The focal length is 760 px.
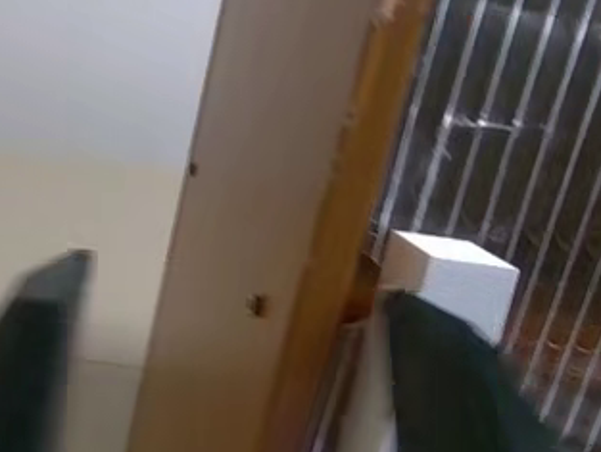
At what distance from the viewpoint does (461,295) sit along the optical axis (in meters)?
0.129

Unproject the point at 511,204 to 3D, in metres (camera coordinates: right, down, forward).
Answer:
(0.038, -0.004, 0.144)

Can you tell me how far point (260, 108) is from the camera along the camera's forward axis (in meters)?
0.169

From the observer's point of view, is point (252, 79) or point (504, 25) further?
point (252, 79)

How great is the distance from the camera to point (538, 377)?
0.515 ft

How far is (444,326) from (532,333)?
0.050 m

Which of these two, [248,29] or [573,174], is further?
[248,29]

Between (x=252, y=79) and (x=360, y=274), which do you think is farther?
(x=252, y=79)

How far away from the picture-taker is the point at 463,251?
0.443ft

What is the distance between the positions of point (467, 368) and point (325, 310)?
0.033 m

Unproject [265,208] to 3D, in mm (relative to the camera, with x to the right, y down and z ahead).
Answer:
(-7, -3, 149)

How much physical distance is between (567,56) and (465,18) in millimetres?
20

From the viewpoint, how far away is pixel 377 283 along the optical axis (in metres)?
0.138

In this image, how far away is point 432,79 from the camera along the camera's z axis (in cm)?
13.2

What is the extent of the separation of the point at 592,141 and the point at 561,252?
0.022 meters

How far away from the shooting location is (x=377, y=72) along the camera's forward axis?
0.115 metres

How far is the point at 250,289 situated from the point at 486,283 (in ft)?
0.145

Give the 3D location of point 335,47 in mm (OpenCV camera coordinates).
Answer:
(5, -30, 128)

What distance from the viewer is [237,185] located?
0.575 ft

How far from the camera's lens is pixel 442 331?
10.8 centimetres
